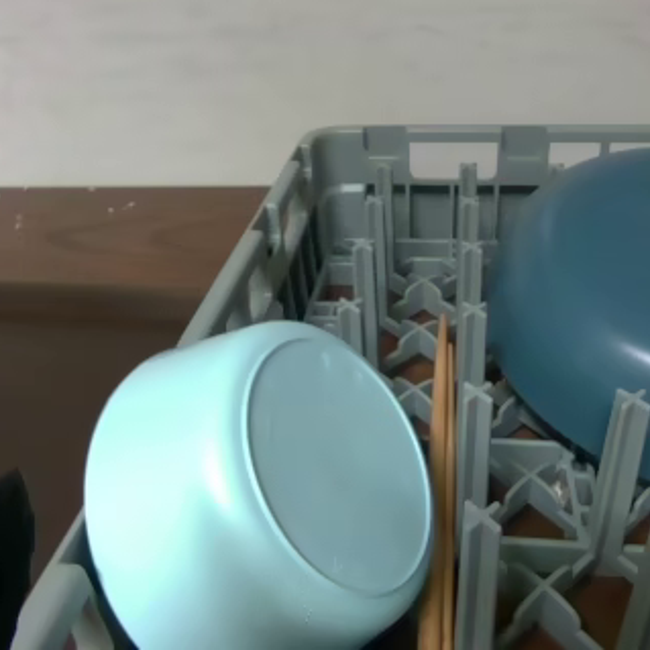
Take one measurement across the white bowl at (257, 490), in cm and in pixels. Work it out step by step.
Real span ≈ 10.7 cm
Edges: (86, 485), (428, 485)
Span in pixels = 428 − 86 = 342 px
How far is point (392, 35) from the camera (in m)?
0.553
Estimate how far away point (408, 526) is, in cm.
20.6
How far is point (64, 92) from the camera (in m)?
0.606
